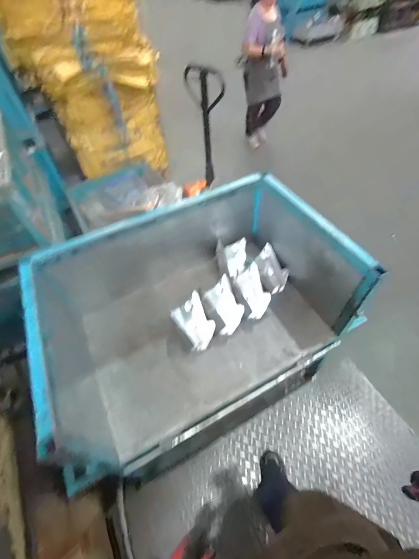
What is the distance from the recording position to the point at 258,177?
112.5cm

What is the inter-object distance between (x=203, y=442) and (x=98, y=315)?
2.323ft

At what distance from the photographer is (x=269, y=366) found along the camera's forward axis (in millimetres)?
1051

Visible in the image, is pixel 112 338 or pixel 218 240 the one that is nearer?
pixel 112 338

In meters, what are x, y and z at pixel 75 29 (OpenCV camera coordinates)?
(-0.897, -1.674, 1.823)

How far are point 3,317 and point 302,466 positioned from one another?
174.2 cm

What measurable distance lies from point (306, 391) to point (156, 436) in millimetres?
748

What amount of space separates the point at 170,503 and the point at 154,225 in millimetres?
1114

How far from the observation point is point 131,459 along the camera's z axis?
86.6 cm

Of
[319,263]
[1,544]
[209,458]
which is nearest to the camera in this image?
[1,544]

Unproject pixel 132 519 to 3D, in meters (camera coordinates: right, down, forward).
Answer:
(-0.289, 0.904, 1.030)

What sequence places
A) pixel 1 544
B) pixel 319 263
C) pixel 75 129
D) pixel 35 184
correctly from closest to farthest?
1. pixel 1 544
2. pixel 319 263
3. pixel 35 184
4. pixel 75 129

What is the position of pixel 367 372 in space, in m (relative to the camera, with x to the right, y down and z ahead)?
(0.745, 0.439, 1.276)

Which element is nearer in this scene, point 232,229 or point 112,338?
point 112,338

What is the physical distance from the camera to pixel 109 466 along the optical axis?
0.829 meters

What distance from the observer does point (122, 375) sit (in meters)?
1.047

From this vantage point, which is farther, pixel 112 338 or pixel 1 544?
pixel 112 338

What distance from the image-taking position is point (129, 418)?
955mm

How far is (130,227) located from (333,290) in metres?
0.840

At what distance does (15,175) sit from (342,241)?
174.6 centimetres

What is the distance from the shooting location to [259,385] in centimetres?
101.1

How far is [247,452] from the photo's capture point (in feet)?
3.812

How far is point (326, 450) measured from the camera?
1.149 meters
